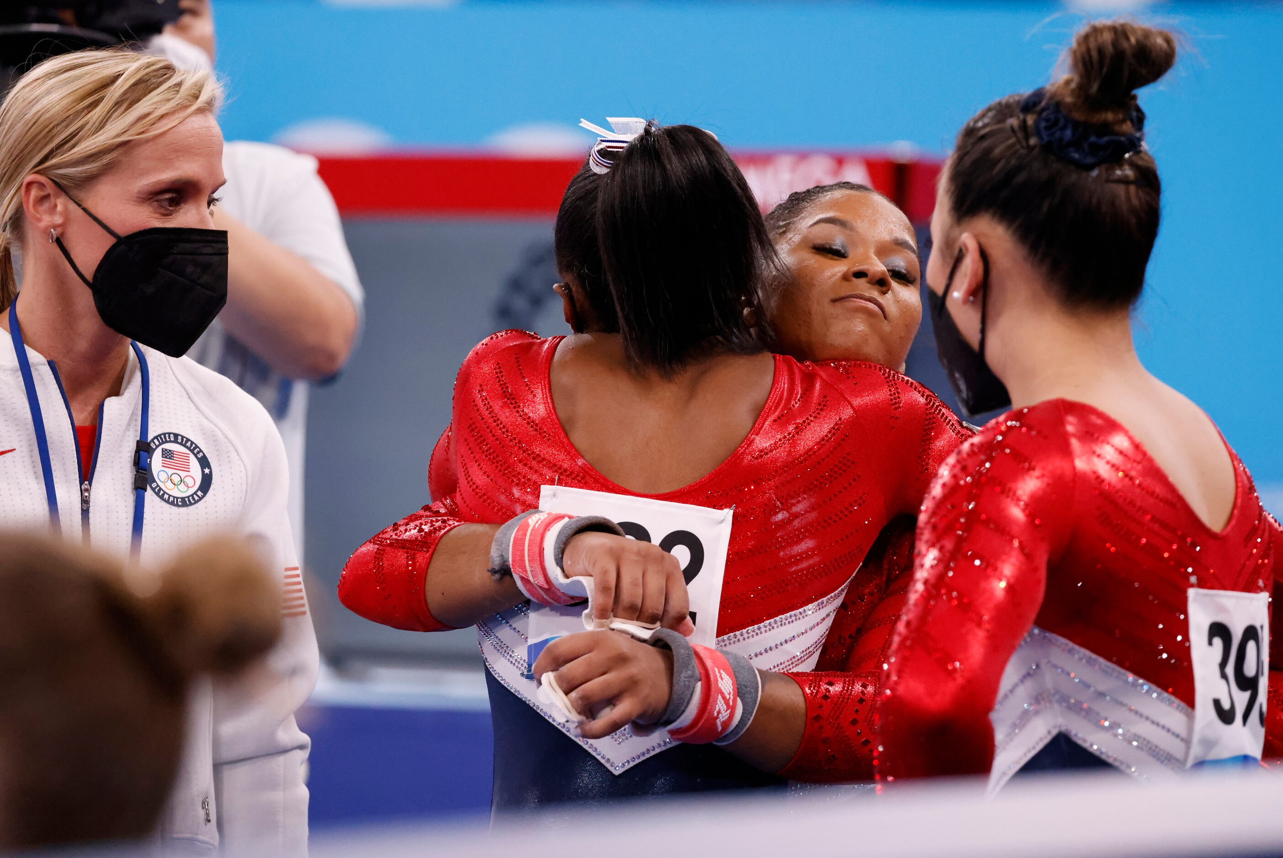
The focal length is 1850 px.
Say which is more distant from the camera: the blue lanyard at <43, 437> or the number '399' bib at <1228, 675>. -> The blue lanyard is the more distant one.
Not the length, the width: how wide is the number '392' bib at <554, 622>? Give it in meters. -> Something like 0.187 m.
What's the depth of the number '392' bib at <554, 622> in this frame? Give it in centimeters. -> Its depth is about 157.2 cm.
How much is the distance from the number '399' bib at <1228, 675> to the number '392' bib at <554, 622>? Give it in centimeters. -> It's about 54.6 cm.
